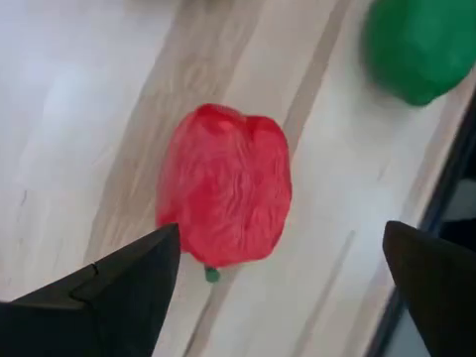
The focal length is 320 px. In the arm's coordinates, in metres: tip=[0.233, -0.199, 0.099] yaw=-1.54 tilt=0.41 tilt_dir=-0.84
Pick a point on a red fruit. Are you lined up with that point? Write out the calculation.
Red fruit: pixel (224, 184)
Spot straight below the gripper: (243, 213)
Error right in the picture ≈ -0.009 m
Error up in the picture ≈ 0.013 m
Picture right, in the arm's axes = (cos(yaw), sin(yaw)) = (cos(-1.54), sin(-1.54)) = (0.031, -1.000)
Picture up, in the arm's axes = (-sin(yaw), cos(yaw)) = (1.000, 0.031)
Move = error right × picture right + error up × picture up = -0.009 × (0.031, -1.000) + 0.013 × (1.000, 0.031) = (0.013, 0.009) m
Target = tip + move = (0.233, -0.199) + (0.013, 0.009) = (0.246, -0.190) m
Distance to move = √(0.013² + 0.009²) = 0.016 m
Lined up (within 0.02 m)? 0.016 < 0.02, so yes
